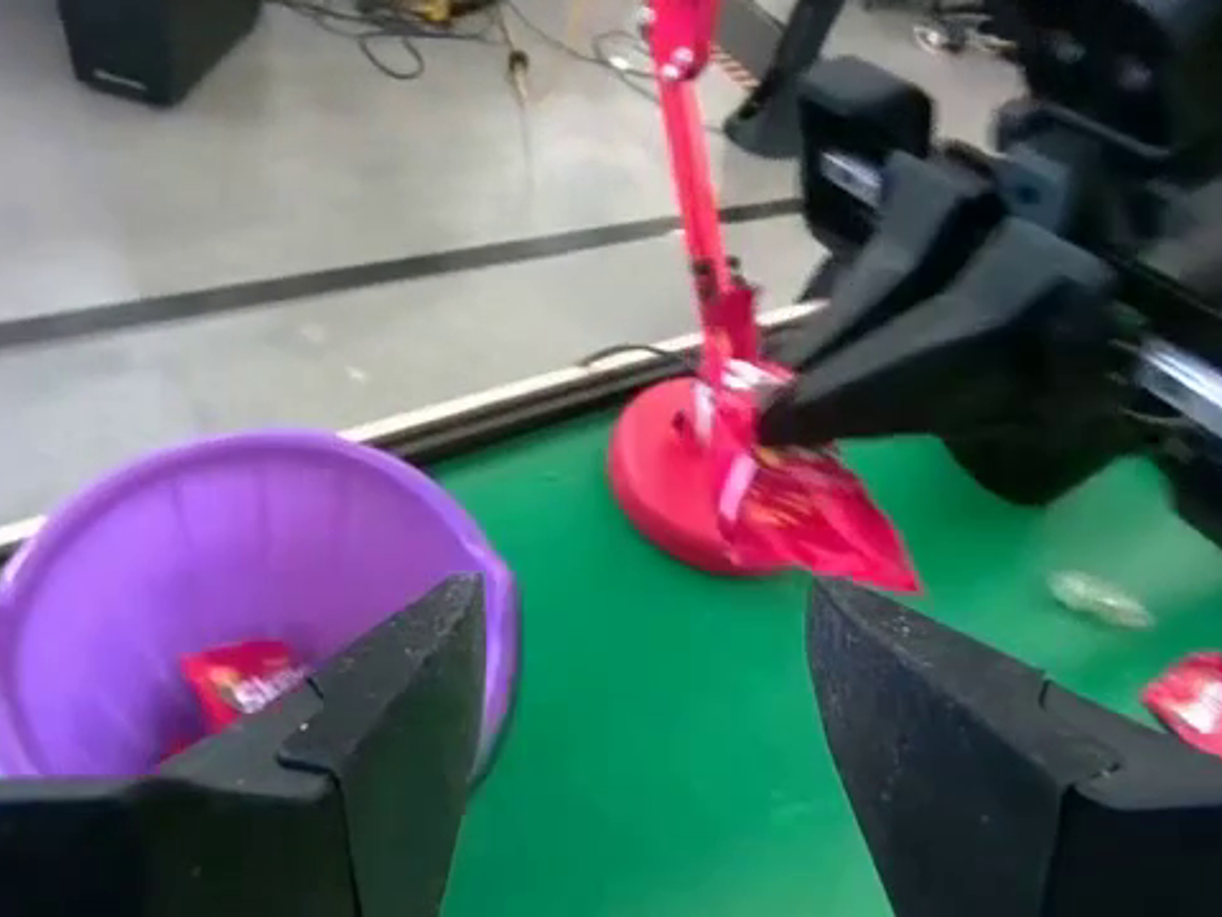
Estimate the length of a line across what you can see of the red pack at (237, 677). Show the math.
Real size ≈ 4.3 cm
Opposite edges: (196, 695), (290, 655)
Apparent size = √((290 − 196)² + (695 − 655)²) = 102 px
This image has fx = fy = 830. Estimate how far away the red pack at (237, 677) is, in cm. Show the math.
Depth = focal length × real size / apparent size = 830 × 4.3 / 102 = 35.0 cm
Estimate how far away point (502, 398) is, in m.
0.53
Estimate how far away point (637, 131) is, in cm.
259.3
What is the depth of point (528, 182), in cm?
227.3
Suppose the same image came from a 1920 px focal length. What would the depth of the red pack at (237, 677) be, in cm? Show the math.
Depth = focal length × real size / apparent size = 1920 × 4.3 / 102 = 80.9 cm
